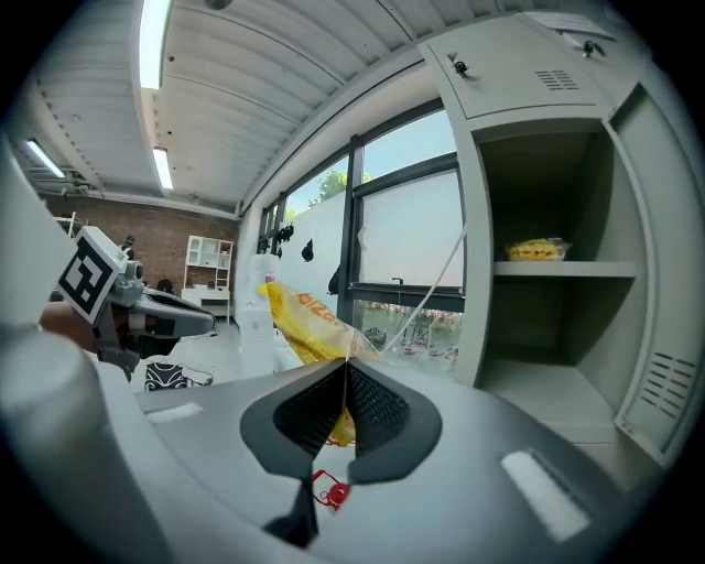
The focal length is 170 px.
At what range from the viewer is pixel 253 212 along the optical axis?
297.1cm

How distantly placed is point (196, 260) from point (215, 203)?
4.539ft

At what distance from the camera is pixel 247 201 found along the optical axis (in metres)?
3.02

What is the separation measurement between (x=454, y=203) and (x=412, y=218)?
0.28 meters

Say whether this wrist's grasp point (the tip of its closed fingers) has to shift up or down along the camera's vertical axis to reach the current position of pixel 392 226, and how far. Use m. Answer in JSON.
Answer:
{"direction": "up", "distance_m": 0.415}

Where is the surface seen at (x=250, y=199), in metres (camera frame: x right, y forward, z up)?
(-2.041, 2.899, 1.584)

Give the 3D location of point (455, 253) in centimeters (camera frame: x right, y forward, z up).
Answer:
(57.4, 82.6, 13.3)

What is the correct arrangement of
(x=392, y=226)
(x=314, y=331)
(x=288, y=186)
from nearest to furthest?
(x=314, y=331) < (x=392, y=226) < (x=288, y=186)

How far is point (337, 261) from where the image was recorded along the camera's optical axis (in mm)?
1472

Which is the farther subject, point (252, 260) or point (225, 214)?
point (225, 214)

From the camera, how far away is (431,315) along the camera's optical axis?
3.233 feet

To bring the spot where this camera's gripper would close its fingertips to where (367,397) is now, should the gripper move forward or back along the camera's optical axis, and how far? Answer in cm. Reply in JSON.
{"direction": "back", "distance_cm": 2.3}

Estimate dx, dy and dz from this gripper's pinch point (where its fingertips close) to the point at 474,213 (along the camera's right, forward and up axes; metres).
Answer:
(0.174, 0.081, 0.141)

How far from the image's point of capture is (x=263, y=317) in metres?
1.26

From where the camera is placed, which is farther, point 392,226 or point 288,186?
point 288,186

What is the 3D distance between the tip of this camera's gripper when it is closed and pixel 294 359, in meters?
1.55

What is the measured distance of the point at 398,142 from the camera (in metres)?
1.11

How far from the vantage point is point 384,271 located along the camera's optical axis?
114.3cm

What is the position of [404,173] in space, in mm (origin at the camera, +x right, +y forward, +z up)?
(367, 1006, 718)

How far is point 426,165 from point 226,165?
2.94 meters

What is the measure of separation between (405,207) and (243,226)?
3.55 m

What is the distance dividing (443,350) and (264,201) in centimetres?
348.8

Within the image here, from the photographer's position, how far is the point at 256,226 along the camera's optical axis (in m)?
3.04

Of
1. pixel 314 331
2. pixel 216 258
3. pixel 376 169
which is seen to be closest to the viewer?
pixel 314 331

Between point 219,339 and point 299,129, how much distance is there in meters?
3.28

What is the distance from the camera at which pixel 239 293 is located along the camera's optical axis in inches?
122.63

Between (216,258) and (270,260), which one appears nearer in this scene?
(270,260)
